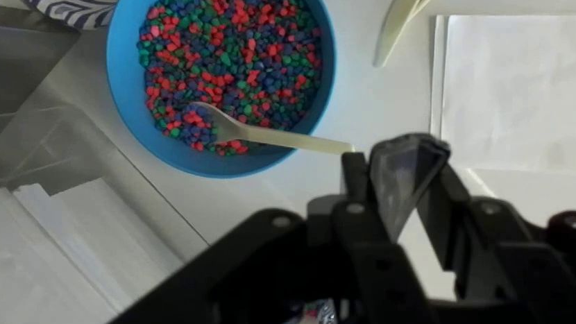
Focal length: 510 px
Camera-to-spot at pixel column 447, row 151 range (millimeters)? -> 159 millimetres
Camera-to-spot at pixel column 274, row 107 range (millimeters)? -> 399 millimetres
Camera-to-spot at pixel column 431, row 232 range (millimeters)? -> 157 millimetres
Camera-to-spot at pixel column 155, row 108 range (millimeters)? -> 410 millimetres
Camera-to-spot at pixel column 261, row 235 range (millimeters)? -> 115 millimetres
